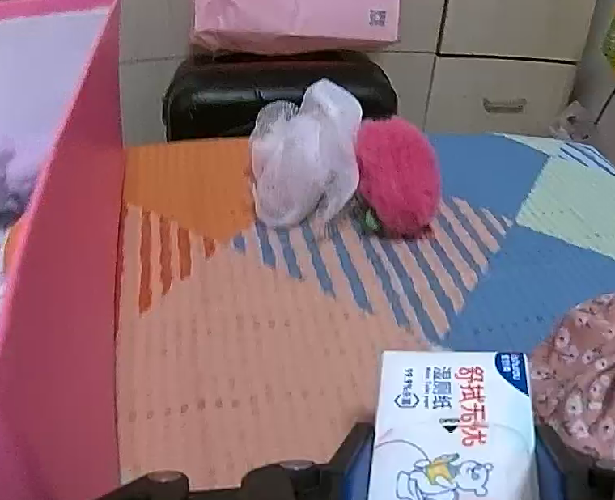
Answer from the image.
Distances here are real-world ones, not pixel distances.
### I'd like to know the distance between the spot at x=587, y=125 and the spot at x=532, y=141.
about 0.849 m

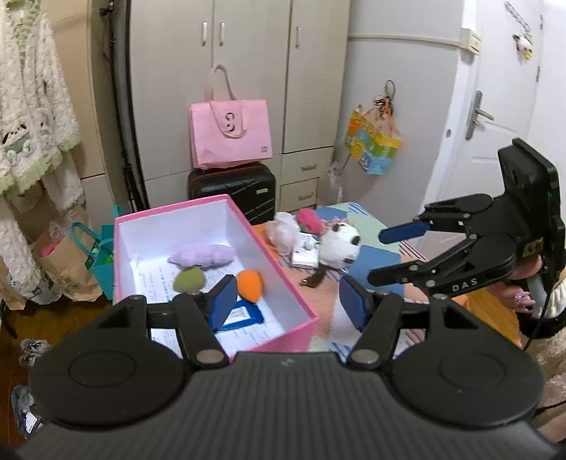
### I'd like to know the distance between the spot at x=238, y=113 and the spot at x=289, y=285.
about 0.856 m

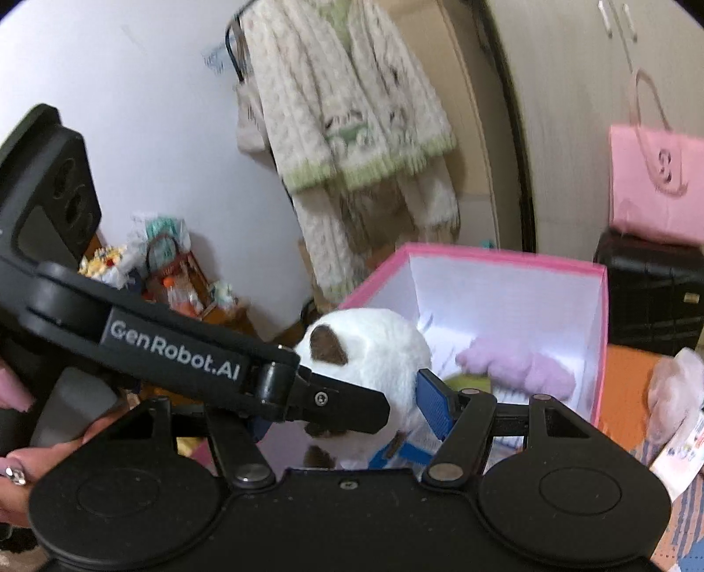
### I'd like to know the distance between the spot at x=513, y=362 and the spot at x=313, y=121.
about 0.668 m

